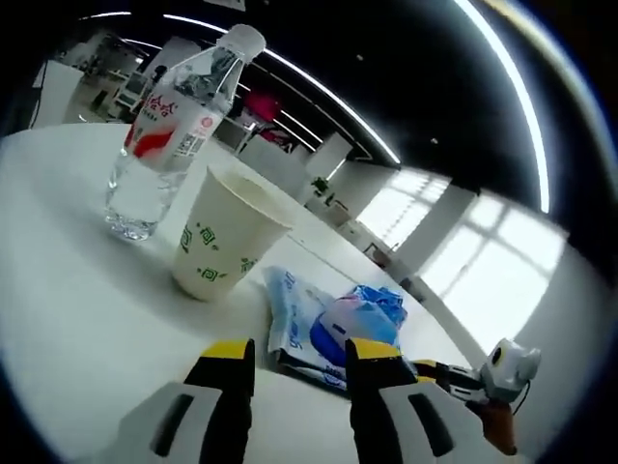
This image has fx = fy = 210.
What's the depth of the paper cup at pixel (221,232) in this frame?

0.1 m

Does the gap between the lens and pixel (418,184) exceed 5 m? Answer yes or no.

no

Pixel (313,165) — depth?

5.2 m

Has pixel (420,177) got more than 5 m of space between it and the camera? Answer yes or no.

no

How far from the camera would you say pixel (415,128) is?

2.8 m

